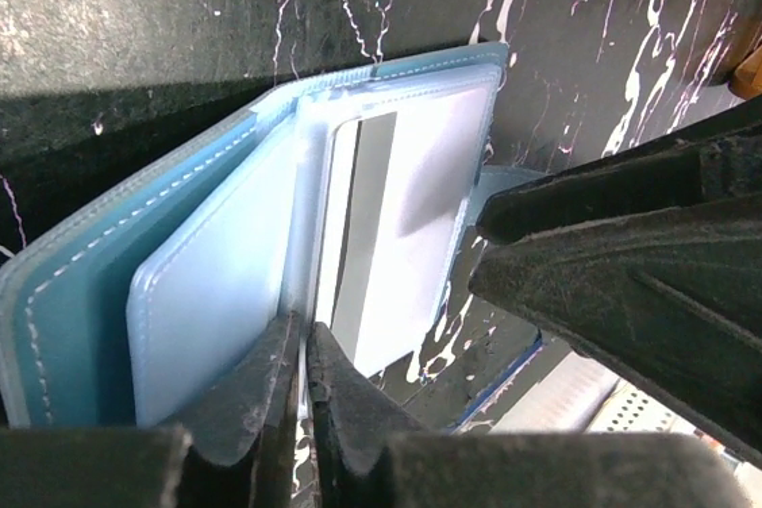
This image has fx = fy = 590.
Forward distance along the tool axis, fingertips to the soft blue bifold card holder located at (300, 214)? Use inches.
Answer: 0.3 in.
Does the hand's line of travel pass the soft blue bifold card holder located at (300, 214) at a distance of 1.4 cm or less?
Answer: No.
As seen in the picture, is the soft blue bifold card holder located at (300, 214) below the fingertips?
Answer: No.
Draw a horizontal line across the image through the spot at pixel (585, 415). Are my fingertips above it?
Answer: Yes.
